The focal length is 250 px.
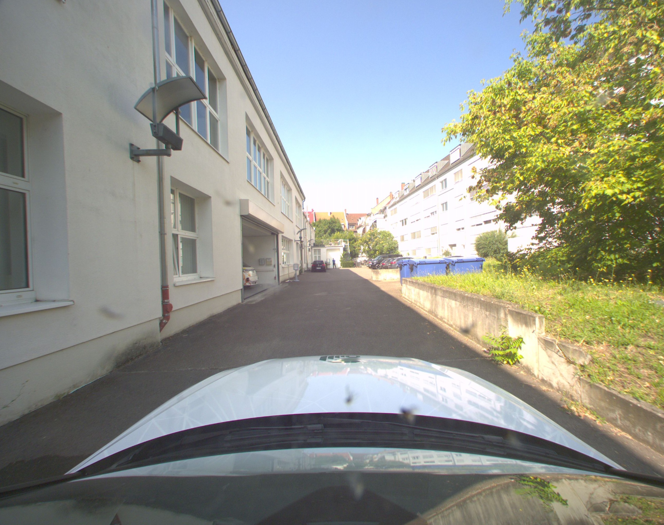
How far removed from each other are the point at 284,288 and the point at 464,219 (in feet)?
83.0

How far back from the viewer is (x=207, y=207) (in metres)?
7.02

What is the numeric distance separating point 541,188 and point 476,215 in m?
24.5

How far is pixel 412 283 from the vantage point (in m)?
7.76

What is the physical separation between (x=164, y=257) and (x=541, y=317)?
6298 millimetres

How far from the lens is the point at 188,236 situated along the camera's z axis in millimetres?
6510

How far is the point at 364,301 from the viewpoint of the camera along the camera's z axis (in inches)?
348

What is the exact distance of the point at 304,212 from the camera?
111ft

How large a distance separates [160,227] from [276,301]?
5.62 metres

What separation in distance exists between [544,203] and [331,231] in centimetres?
7110

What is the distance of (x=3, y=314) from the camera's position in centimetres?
268

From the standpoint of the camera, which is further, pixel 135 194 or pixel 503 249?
pixel 503 249

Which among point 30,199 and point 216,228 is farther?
point 216,228

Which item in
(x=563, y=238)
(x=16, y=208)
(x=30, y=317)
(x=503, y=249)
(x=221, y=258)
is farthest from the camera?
(x=503, y=249)

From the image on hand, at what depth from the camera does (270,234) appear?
14904 millimetres

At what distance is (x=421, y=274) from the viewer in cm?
890

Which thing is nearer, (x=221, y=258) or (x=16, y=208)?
(x=16, y=208)

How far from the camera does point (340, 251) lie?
45.7 m

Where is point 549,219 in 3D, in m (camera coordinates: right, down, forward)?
(5.54, -1.07, 6.45)

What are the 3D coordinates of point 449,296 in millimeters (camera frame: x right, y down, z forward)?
(2412, 754, 5310)

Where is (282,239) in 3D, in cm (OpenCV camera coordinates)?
(-361, -142, 1653)

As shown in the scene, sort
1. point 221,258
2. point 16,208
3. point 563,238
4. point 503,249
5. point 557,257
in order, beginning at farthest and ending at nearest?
point 503,249
point 221,258
point 563,238
point 557,257
point 16,208

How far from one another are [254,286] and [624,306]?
1304 cm
